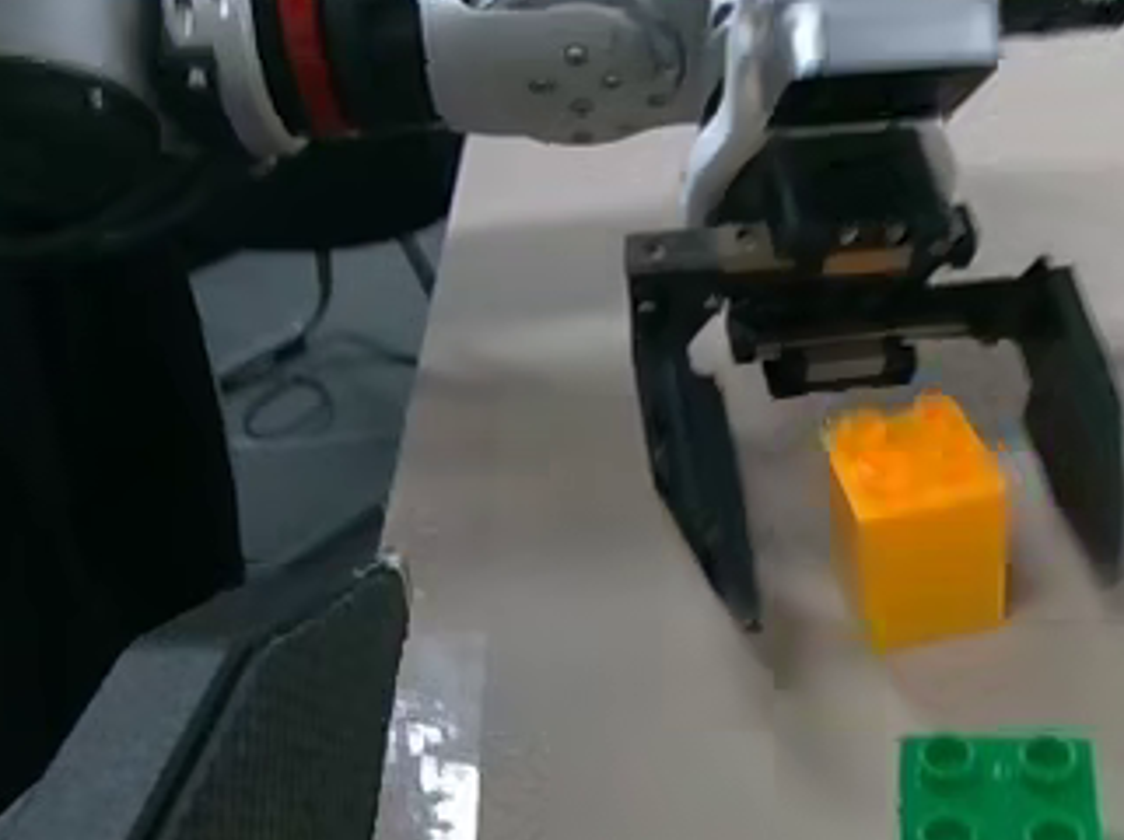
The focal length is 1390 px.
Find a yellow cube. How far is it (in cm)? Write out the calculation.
Location: (919, 488)
Edges: (899, 412), (944, 635)
Span in the image = sqrt((944 - 899)^2 + (635 - 412)^2) = 227 px
Actual span: about 4.7 cm
Depth = focal length * actual span / span in the image = 1390 * 4.7 / 227 = 28.8 cm
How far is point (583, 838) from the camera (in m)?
0.26
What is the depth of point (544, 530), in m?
0.33
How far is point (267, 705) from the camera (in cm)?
7.5
